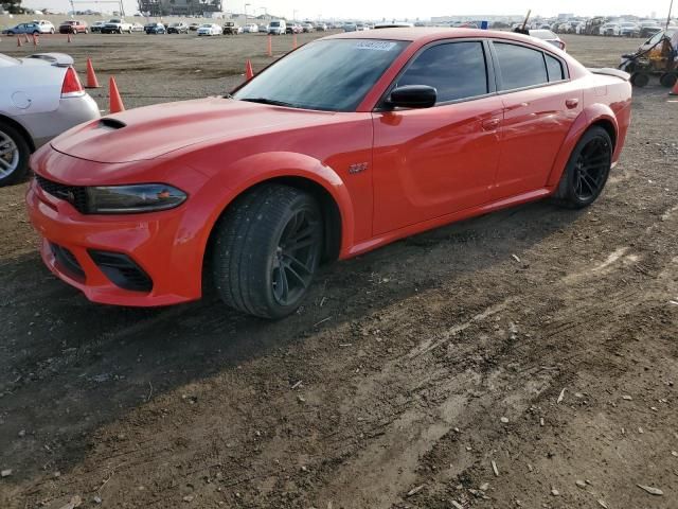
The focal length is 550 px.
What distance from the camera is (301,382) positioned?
2.66 metres

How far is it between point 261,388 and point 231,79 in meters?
14.5

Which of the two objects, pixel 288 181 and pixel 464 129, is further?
pixel 464 129

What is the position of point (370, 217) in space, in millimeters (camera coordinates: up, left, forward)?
(223, -190, 3346)

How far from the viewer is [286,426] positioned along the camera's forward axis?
2361 mm

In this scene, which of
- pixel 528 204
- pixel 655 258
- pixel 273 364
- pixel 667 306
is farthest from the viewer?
pixel 528 204

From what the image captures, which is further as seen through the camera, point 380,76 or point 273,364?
point 380,76

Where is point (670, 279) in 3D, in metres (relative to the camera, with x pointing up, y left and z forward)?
(-0.17, -2.24, 3.72)

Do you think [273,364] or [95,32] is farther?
[95,32]

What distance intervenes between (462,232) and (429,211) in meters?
0.88

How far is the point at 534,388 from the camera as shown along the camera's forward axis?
2609 mm

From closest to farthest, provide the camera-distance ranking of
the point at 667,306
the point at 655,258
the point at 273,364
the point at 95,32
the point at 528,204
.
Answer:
the point at 273,364, the point at 667,306, the point at 655,258, the point at 528,204, the point at 95,32

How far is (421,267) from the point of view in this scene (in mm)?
3850

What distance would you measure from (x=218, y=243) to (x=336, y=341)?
821 millimetres

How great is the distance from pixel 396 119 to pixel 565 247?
6.04ft

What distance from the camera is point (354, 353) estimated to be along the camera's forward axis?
2.89 meters

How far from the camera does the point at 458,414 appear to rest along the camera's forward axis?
2.44 meters

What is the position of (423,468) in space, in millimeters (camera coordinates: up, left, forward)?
(-836, -330, 2152)

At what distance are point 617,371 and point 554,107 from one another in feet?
7.76

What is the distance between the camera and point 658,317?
10.7 feet

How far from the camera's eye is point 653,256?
13.4 feet

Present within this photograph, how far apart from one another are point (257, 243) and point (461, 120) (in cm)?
169

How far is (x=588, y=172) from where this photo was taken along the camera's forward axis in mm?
4996
